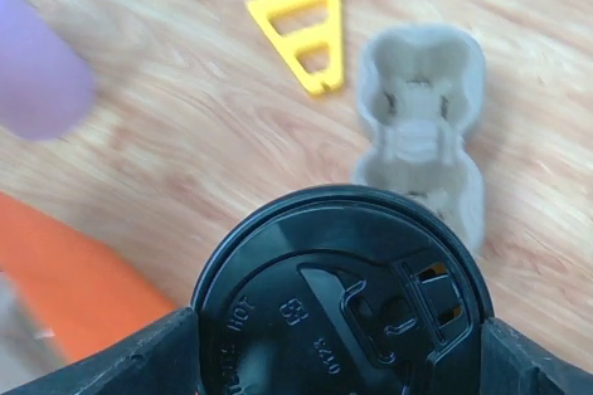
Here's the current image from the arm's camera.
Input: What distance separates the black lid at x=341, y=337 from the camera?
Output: about 143 millimetres
